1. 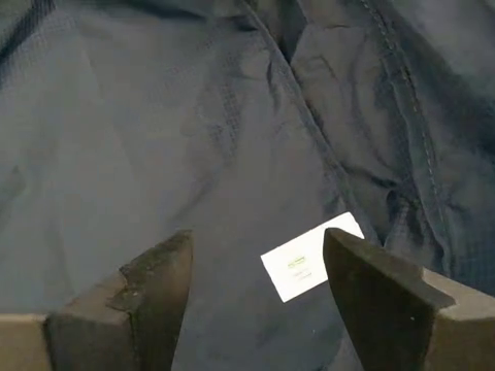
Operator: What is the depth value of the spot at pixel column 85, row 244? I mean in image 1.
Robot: 0.21 m
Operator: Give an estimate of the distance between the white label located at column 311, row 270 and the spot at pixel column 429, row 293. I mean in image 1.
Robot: 0.17 m
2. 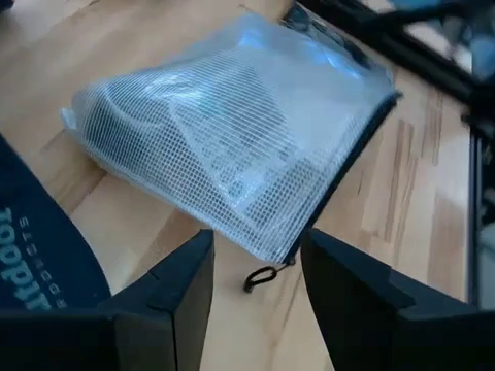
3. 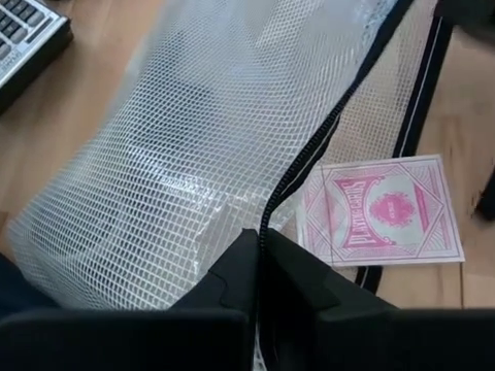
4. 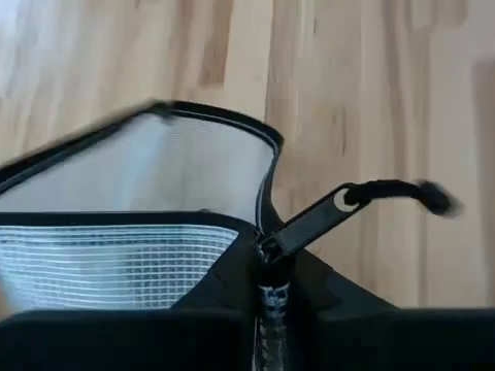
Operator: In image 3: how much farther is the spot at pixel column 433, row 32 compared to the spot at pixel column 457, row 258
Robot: 0.05 m
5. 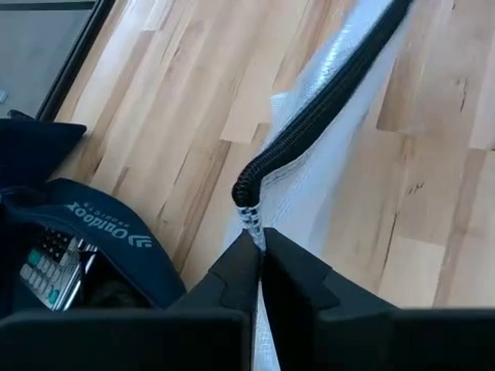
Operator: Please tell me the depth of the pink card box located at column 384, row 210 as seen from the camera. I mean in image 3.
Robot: 0.23 m
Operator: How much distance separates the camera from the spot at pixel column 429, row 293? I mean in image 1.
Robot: 0.07 m
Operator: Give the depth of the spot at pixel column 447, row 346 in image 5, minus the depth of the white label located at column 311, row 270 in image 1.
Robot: -0.19 m
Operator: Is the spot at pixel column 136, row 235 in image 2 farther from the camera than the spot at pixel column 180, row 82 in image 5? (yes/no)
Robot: no
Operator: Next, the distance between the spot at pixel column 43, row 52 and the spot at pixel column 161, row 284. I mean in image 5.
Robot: 2.65 m
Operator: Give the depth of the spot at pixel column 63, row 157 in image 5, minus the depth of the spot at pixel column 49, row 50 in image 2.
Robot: 0.16 m
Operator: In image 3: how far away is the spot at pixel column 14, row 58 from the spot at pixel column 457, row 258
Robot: 0.39 m
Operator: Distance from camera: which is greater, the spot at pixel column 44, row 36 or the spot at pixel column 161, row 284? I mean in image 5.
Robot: the spot at pixel column 44, row 36
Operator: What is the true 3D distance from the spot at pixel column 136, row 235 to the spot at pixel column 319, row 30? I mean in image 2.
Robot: 0.43 m
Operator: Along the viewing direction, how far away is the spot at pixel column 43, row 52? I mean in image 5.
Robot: 2.30 m
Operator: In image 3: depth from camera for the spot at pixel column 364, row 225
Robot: 0.22 m
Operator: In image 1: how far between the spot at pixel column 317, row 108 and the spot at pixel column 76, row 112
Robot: 0.17 m
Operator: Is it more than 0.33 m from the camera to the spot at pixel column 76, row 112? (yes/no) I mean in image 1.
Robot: no
